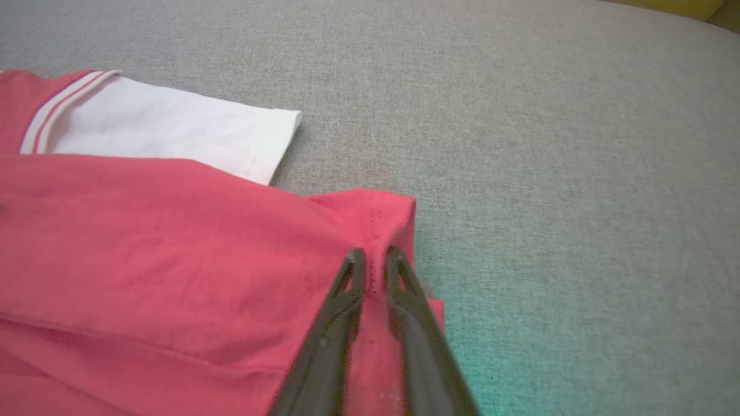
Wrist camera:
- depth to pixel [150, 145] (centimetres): 14
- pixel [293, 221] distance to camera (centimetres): 11
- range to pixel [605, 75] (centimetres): 19
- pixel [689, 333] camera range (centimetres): 12
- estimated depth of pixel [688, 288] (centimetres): 13
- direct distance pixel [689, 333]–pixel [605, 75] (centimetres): 16
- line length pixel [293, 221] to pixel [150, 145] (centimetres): 9
